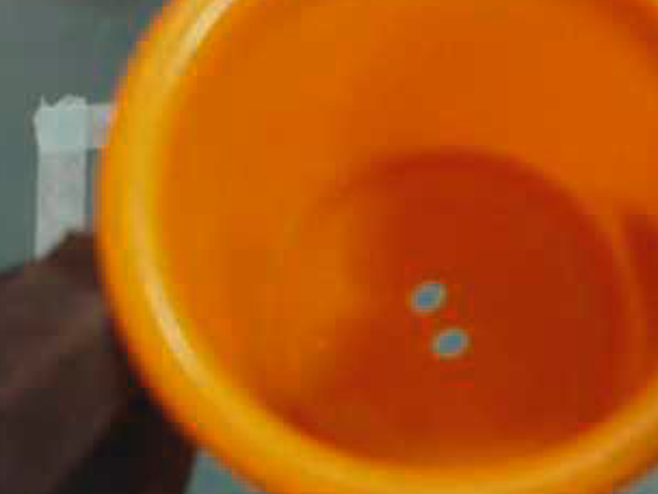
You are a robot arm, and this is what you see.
> Let me know whether the spot at pixel <596, 471> is farther from the camera than 4 centimetres. (yes/no)
Yes
> From this vantage point, how far off is the spot at pixel <5, 313>? No need to be exact. Say it as you would aloud.
Eleven centimetres
> Range to the spot at pixel <14, 37>? No need to be exact. Say it as you would aloud.
Thirty-six centimetres
> Estimate depth: the spot at pixel <27, 72>. No need to be exact. Say it as you would aloud.
Thirty-six centimetres
> How far off is the spot at pixel <98, 50> from whoever took this picture? No need to be exact. Say it as you would aloud.
Thirty-six centimetres
> Now find how far the spot at pixel <27, 72> is from the spot at pixel <98, 50>. No need to be exact. Say it as you would aloud.
Two centimetres
> Say how far the spot at pixel <5, 313> is from the spot at pixel <100, 61>. No need to be exact. Say it as you would aloud.
Twenty-six centimetres
